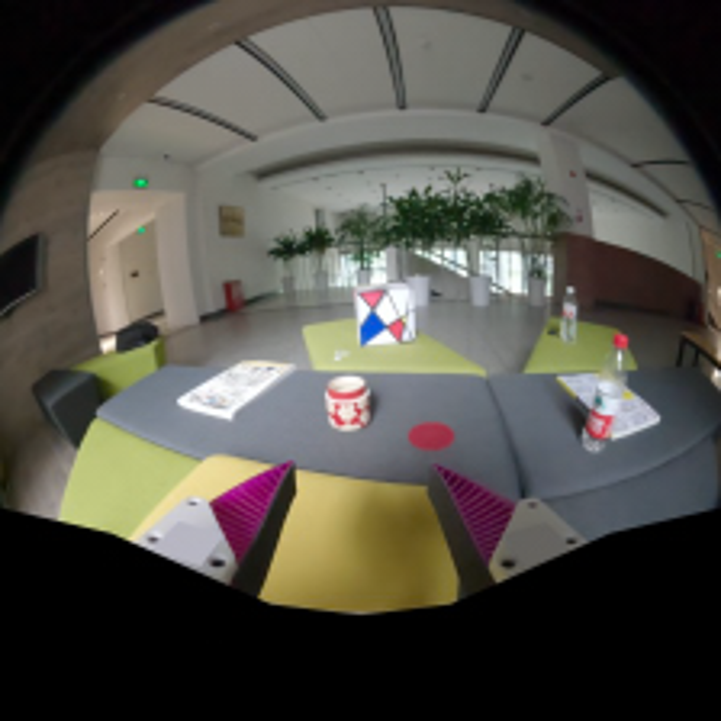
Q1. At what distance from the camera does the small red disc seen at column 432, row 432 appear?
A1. About 0.536 meters

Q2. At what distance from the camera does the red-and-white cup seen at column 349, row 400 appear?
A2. About 0.542 meters

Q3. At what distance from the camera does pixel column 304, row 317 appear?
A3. About 3.851 meters

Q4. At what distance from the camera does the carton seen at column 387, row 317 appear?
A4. About 1.031 meters

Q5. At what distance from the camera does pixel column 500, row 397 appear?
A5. About 0.634 meters

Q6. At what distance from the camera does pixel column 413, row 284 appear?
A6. About 3.677 meters

